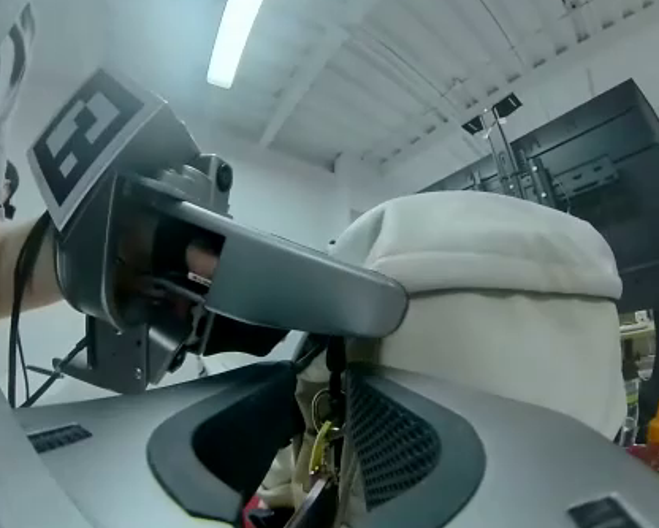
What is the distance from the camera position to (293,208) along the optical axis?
2.478m

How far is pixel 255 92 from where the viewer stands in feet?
6.173

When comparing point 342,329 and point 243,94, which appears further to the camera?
point 243,94

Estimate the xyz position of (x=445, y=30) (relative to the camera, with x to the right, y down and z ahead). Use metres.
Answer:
(0.910, -1.744, 1.235)

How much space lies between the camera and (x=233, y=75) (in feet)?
4.198

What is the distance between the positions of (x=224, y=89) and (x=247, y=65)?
14.56 inches

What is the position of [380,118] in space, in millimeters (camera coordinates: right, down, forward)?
(559, -1539, 2247)

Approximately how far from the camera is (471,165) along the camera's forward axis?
984 mm

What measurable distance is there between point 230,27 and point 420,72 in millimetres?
1587

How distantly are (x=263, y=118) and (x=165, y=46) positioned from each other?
1.175 metres

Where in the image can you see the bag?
[495, 298]

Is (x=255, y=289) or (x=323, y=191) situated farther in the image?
(x=323, y=191)

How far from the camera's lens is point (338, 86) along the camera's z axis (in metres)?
1.859

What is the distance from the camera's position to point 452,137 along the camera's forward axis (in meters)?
2.191

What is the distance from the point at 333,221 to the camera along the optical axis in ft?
8.904

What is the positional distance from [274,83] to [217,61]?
755 mm

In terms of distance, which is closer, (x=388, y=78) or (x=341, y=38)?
(x=341, y=38)

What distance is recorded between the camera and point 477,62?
4.768 ft
